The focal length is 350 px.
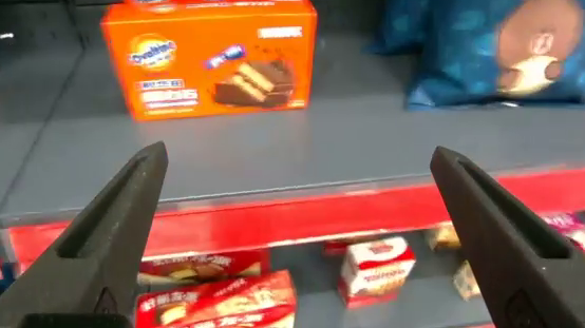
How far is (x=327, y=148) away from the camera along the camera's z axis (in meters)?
0.32

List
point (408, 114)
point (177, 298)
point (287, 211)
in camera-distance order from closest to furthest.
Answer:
point (287, 211), point (408, 114), point (177, 298)

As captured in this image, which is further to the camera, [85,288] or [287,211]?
[287,211]

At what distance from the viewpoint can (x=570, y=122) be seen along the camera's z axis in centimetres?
36.2

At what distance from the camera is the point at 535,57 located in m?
0.33

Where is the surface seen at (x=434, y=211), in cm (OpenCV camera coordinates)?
(12.4, 4.2, 30.7)

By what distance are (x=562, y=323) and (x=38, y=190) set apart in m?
0.33

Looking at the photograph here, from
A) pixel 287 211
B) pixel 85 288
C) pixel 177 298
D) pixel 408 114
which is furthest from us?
pixel 177 298

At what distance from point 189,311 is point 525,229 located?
1.599 ft

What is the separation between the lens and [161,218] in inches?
10.28

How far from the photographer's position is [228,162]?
302 mm

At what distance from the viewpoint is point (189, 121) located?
1.115 feet

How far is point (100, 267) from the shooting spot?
0.241 ft

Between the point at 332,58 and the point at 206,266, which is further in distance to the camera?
the point at 206,266

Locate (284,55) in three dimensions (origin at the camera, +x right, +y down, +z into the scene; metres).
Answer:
(-0.007, -0.101, 0.322)

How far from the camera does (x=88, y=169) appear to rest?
28.7cm

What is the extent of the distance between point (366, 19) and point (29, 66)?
1.464ft

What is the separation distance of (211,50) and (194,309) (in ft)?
1.20

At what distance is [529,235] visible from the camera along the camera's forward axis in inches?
3.41

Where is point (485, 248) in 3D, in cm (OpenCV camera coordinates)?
(5.1, 2.3, 9.4)

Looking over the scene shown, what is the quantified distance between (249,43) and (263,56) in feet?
0.06

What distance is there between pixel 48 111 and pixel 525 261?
40.6cm

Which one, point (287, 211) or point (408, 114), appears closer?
point (287, 211)
